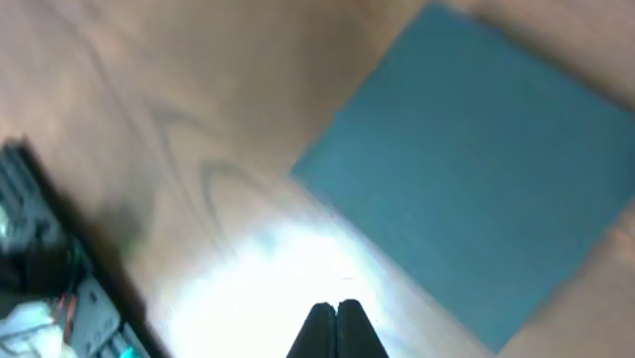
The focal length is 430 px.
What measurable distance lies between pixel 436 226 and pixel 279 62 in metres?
0.260

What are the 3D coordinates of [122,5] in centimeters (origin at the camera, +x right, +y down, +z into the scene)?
(-25.2, -22.4, 55.4)

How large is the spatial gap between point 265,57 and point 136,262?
272 millimetres

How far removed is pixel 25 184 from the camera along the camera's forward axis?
52.3cm

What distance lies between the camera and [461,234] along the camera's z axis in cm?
29.8

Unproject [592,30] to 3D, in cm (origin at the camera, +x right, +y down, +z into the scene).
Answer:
(24.4, -13.1, 36.6)

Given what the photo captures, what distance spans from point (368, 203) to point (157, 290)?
27.9 centimetres

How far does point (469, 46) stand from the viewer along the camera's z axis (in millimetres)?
317

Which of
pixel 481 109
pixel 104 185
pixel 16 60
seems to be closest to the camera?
pixel 481 109

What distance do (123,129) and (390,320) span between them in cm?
38.2

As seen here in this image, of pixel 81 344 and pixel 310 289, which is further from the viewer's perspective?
pixel 81 344

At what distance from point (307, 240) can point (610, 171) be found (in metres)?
0.261

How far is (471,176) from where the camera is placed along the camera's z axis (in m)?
0.301

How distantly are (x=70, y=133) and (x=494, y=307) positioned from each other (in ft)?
1.742

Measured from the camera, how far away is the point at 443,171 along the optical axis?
12.15 inches

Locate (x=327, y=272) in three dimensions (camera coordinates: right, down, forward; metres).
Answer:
(0.011, 0.090, 0.411)

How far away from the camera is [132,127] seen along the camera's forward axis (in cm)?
51.7

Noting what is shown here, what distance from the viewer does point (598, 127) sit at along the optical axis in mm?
279

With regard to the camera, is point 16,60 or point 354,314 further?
point 16,60

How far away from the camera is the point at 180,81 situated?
50.4cm

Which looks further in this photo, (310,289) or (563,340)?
(310,289)

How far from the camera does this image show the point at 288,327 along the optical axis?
1.363 feet

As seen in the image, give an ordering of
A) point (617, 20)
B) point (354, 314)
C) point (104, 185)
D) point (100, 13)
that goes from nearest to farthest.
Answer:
point (354, 314) < point (617, 20) < point (104, 185) < point (100, 13)
